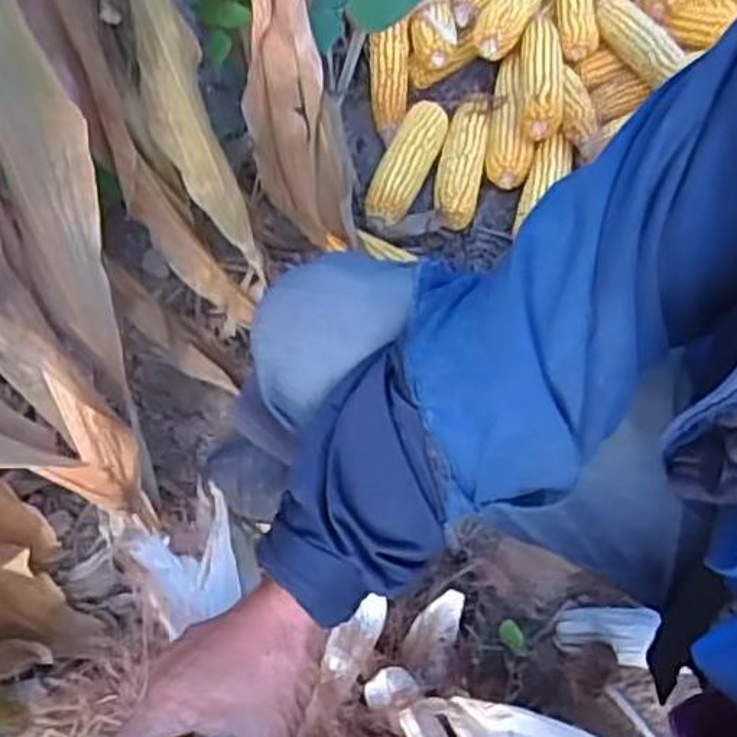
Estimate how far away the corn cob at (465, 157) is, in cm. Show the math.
Edge pixels: (475, 99), (451, 230)
Actual size ~ 17.0 cm
Apparent size = sqrt((475 - 451)**2 + (230 - 99)**2) = 133 px
Focal length ~ 860 px
Distance from the camera = focal length * actual size / apparent size = 860 * 17.0 / 133 = 109.9 cm
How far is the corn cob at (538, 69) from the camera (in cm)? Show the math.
Edge pixels: (541, 12), (541, 141)
Actual size ~ 16.4 cm
Apparent size = 141 - 12 = 129 px
Distance from the camera = focal length * actual size / apparent size = 860 * 16.4 / 129 = 109.3 cm
